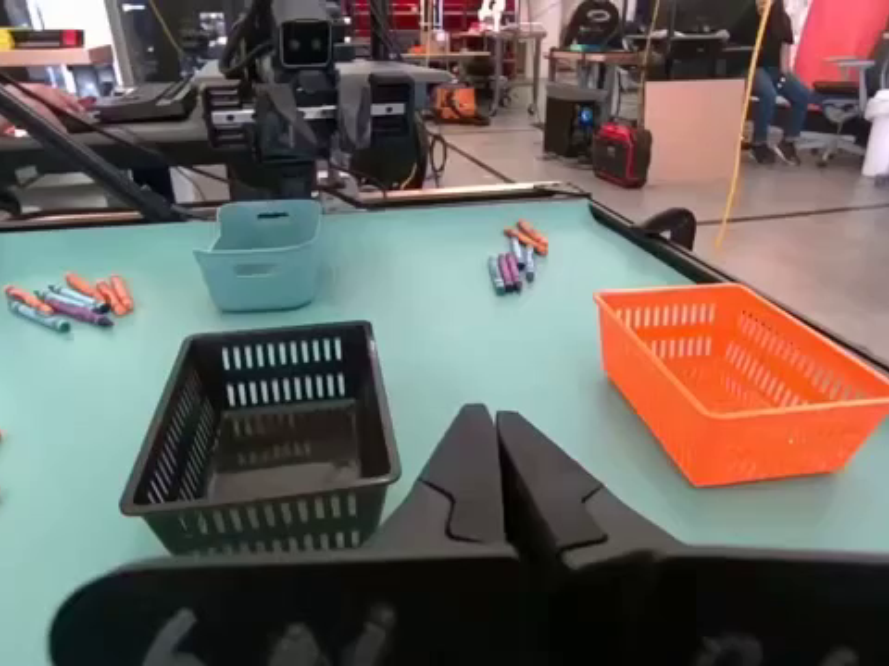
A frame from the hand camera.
Please estimate how far the orange bin at (769,380) lies ahead of the gripper tips along its pointing axis. (Unit: mm) Return JSON.
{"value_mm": 260}

Please estimate how far the black bin at (267,468) lies ahead of the gripper tips along its pointing axis. (Unit: mm) Return JSON.
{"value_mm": 189}

Could you tell me how far to the left or right the orange bin at (769,380) is from the fingers (mm)? Return JSON. Use signs: + is right.
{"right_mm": 202}

Lateral offset direction of the black bin at (267,468) relative to the TCP: left or right? Return JSON.
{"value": "left"}

Per the end effector's camera, does it need to go up or down to point at the black bin at (267,468)? Return JSON.
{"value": "down"}

